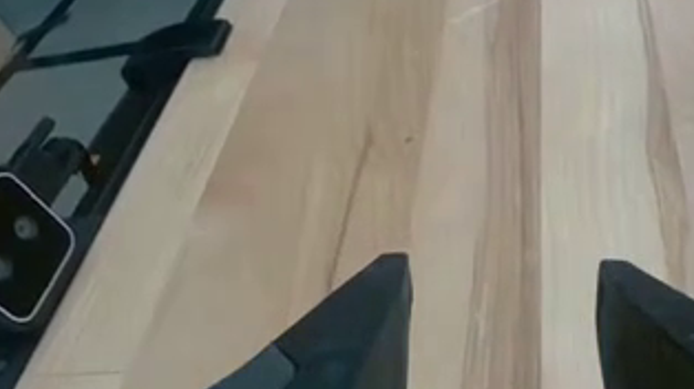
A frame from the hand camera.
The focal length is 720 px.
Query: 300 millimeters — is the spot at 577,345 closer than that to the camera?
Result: yes
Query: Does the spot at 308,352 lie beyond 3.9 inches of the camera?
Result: no
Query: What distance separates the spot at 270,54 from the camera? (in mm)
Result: about 363 millimeters
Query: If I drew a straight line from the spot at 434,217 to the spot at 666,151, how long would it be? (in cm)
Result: about 8.4 centimeters
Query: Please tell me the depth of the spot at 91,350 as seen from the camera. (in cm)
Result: about 26.9 centimeters
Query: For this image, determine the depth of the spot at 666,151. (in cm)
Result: about 23.6 centimeters
